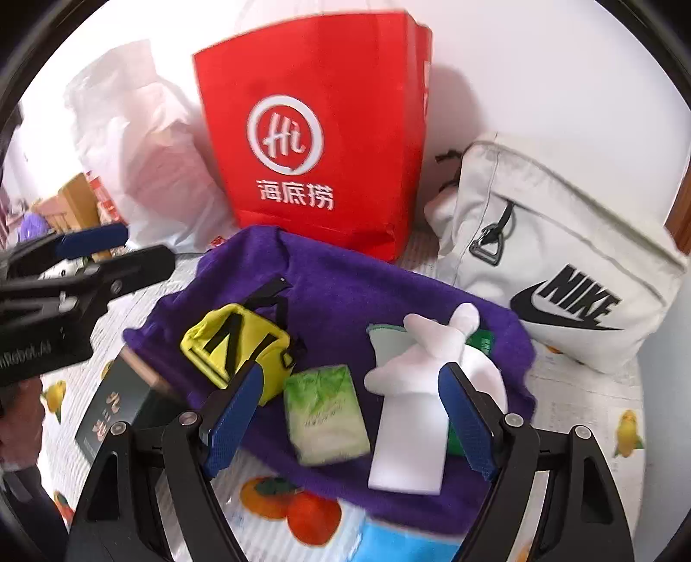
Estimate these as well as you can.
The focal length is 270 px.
camera-to-pixel (399, 308) distance = 27.2 centimeters
pixel (236, 84) z-depth = 17.9 centimeters
viewer distance to pixel (372, 157) = 20.5 centimeters
pixel (338, 270) depth beyond pixel (481, 158) = 8.2 centimeters
dist pixel (399, 308) to pixel (236, 84) = 28.5 centimeters
pixel (313, 368) to pixel (406, 370) depth separation = 6.0 centimeters
true distance pixel (313, 368) to pixel (481, 158) = 25.6 centimeters
pixel (406, 370) / pixel (372, 157) distance = 17.2 centimeters
